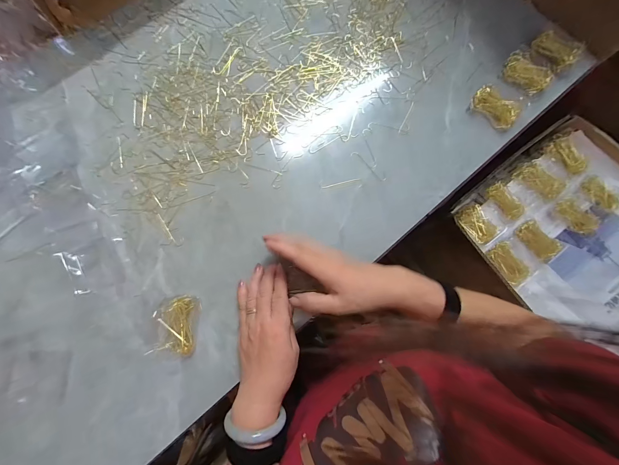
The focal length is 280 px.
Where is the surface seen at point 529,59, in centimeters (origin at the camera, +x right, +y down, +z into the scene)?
(36.3, -28.5, 46.4)

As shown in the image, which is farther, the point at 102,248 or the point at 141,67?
the point at 141,67

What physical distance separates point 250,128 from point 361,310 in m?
0.308

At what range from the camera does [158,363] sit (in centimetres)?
35.8

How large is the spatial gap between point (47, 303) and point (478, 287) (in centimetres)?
69.5

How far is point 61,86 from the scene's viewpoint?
1.445 ft

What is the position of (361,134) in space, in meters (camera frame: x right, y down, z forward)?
(0.081, -0.152, 0.434)

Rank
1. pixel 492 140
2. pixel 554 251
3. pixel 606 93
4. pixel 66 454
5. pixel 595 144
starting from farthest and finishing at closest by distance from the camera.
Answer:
pixel 606 93
pixel 595 144
pixel 554 251
pixel 492 140
pixel 66 454

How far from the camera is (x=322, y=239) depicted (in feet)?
1.298

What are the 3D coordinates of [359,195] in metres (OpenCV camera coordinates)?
(0.073, -0.054, 0.413)

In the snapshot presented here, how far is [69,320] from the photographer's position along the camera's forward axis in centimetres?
36.6

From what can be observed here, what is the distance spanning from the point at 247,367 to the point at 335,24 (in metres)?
0.545

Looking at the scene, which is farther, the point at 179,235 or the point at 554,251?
the point at 554,251

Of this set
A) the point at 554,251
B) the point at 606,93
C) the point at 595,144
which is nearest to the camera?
the point at 554,251

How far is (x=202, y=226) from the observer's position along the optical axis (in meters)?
0.395

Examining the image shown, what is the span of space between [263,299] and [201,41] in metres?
0.428

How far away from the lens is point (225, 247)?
392 mm

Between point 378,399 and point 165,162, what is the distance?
408mm

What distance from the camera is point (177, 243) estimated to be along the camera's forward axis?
0.391 metres

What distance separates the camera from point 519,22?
49.0cm

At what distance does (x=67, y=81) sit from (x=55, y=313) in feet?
1.162

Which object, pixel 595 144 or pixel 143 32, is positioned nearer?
pixel 143 32

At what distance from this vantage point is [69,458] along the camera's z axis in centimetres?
33.8
